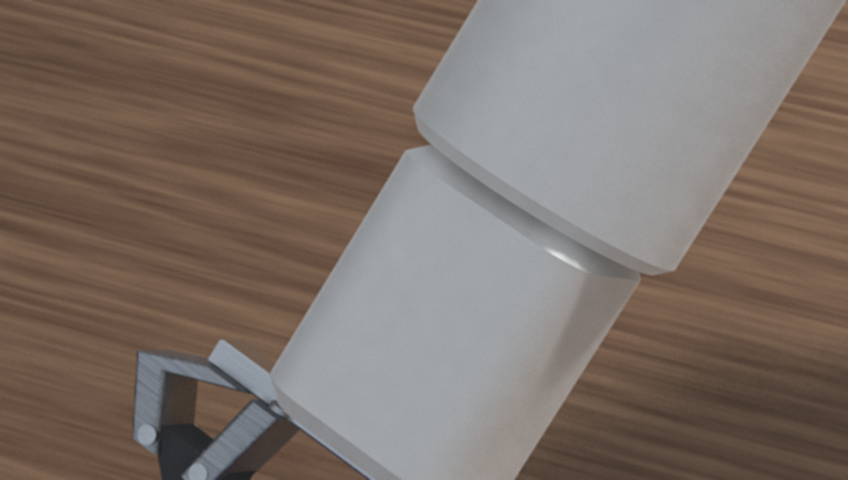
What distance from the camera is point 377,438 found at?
0.451m

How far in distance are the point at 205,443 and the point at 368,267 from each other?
6.9 cm

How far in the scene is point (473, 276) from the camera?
0.445m

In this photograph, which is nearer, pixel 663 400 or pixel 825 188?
pixel 663 400

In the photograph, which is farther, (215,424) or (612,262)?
(215,424)

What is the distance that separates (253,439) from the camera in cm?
48.0

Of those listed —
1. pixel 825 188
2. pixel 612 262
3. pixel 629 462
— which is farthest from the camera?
pixel 825 188

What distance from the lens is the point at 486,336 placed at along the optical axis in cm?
44.4

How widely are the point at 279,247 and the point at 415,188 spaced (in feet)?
0.864

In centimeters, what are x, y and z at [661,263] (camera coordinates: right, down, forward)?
(4.8, 0.5, 45.4)

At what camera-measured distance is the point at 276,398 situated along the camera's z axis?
466 mm

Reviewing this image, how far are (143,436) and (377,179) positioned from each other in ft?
0.835

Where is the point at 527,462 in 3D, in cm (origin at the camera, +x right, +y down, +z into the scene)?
(3.0, 6.5, 64.9)

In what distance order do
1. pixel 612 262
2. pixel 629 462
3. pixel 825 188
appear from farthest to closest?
pixel 825 188 → pixel 629 462 → pixel 612 262

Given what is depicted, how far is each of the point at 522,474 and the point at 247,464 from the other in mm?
171

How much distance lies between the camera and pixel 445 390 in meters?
0.446

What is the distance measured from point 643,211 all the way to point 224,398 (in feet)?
0.829

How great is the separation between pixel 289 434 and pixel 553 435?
17.6 cm

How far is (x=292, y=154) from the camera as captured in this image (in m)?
0.740

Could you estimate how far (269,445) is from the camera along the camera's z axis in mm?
490

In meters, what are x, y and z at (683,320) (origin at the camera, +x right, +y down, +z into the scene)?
(0.080, 0.025, 0.686)

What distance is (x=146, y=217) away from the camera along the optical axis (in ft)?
2.363
